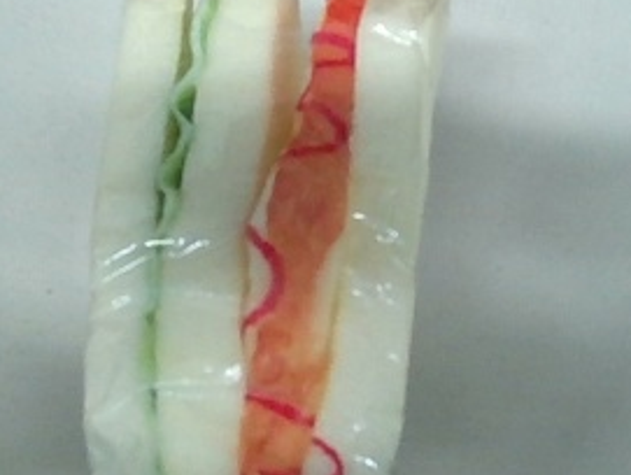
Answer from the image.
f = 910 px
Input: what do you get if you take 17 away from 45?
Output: twenty-eight
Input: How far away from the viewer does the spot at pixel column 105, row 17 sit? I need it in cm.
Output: I'd estimate 23.4 cm.
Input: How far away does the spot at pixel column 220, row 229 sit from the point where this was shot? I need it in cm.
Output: About 11.8 cm from the camera.
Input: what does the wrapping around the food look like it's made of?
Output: clear, thin plastic film
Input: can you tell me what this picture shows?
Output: it shows a plastic-wrapped sandwich with white bread, a green layer and an orange-red filling, against a plain greyish background.
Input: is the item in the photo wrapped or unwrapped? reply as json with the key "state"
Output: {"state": "wrapped"}
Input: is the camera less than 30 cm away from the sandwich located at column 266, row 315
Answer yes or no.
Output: yes
